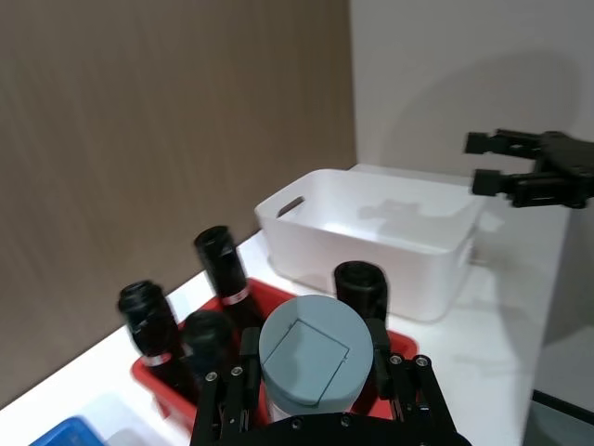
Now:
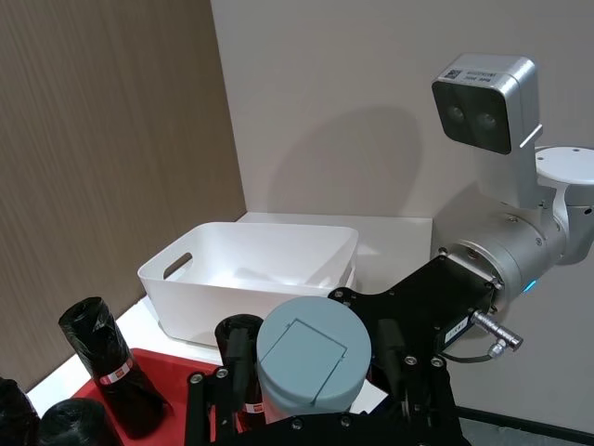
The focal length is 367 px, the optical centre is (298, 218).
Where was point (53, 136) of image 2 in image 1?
[192, 72]
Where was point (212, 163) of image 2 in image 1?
[330, 108]
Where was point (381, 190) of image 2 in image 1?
hidden
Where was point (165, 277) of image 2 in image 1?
[278, 216]
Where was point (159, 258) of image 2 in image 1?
[274, 199]
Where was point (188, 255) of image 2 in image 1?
[301, 199]
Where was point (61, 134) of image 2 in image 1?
[199, 71]
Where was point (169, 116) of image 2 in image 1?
[294, 57]
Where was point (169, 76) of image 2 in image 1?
[298, 15]
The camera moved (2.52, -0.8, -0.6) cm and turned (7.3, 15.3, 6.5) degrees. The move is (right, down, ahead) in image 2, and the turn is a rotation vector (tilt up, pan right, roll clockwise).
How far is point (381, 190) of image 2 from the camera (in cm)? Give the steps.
Same point in image 1: hidden, so can't triangulate
Estimated depth ≈ 85.9 cm
